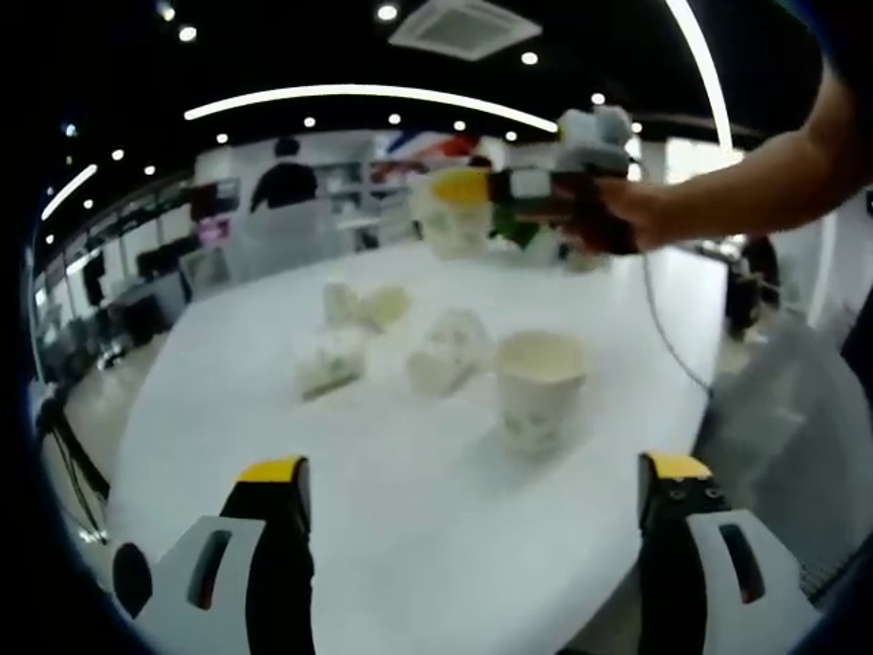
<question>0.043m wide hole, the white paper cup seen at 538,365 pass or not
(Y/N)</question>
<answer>N</answer>
